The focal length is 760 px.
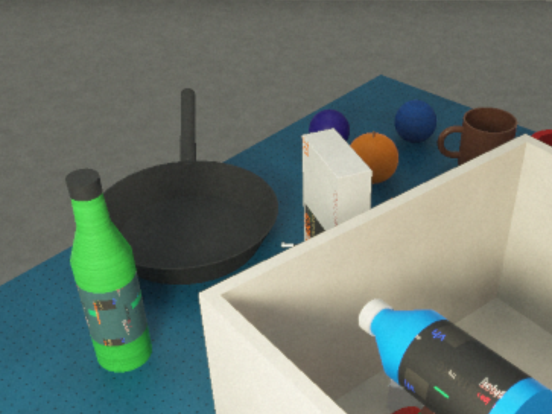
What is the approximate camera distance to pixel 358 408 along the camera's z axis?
0.768 metres

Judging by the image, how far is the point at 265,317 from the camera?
2.116 feet

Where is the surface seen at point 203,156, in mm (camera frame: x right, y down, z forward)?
(-275, -192, 2966)

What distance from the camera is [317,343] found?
2.328 feet

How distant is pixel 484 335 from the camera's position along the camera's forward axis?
0.845 metres

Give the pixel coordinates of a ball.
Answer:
(415, 121)

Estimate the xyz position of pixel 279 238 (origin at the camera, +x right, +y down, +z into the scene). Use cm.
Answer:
(0.5, 4.2, 101.5)

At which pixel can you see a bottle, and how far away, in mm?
(107, 279), 757 mm

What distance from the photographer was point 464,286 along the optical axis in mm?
835

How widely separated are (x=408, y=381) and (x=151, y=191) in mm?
601

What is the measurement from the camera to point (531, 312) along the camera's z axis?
85.6 cm

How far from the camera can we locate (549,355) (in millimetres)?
814

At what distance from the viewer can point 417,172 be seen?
1.134 m
